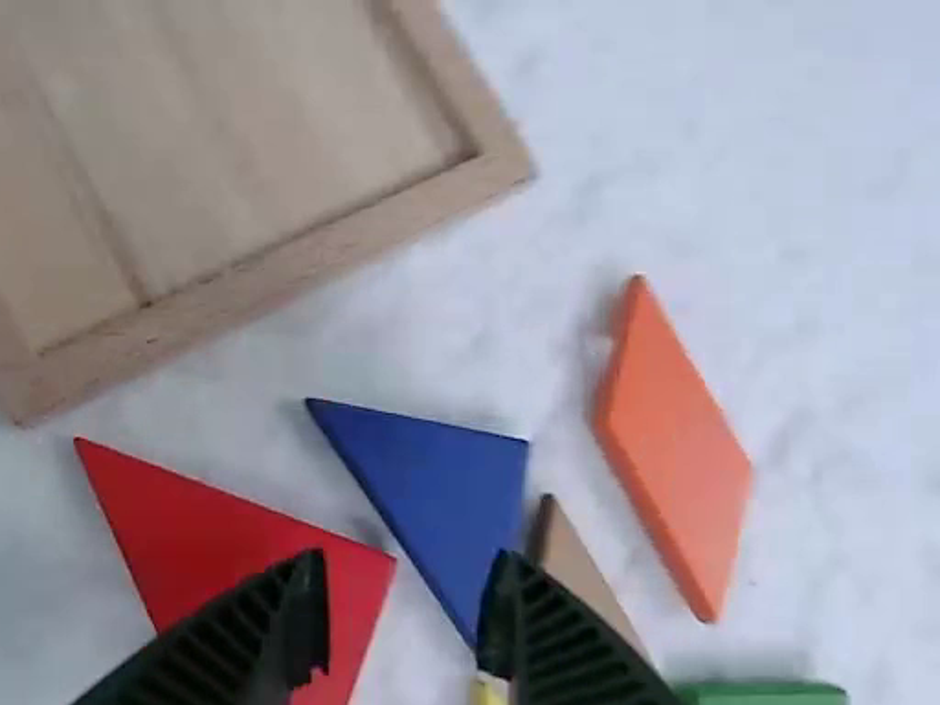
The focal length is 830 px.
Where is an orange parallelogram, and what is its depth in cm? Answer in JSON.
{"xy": [669, 443], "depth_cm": 17.9}
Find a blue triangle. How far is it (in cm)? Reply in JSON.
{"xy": [436, 481], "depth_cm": 17.0}
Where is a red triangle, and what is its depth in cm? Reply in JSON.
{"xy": [226, 553], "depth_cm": 16.1}
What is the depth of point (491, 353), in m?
0.183
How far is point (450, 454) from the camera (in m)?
0.171
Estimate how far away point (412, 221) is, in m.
0.178
